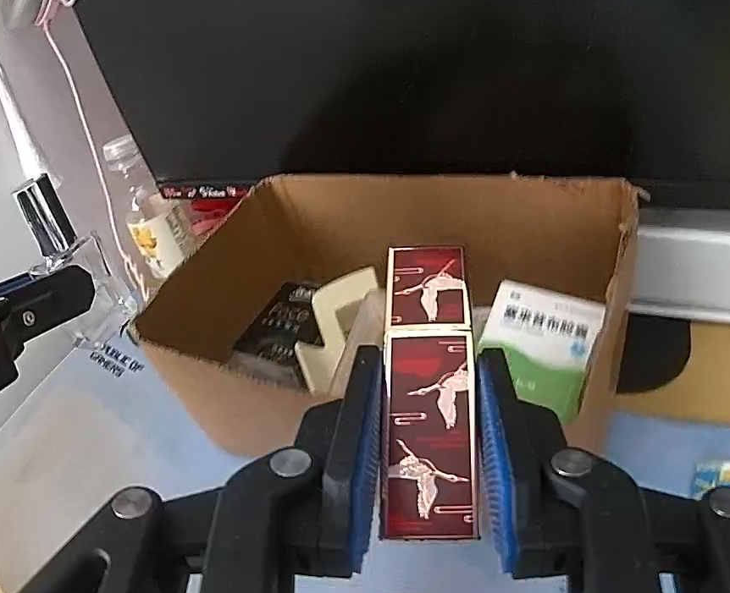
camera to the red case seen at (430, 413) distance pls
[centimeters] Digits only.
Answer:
11.1
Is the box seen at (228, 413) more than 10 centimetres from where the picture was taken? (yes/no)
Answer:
Yes.
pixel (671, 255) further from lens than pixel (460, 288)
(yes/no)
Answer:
Yes.
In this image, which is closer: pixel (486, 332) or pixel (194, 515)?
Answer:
pixel (194, 515)
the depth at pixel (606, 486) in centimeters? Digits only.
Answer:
6.9
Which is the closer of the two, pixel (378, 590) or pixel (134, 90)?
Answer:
pixel (378, 590)
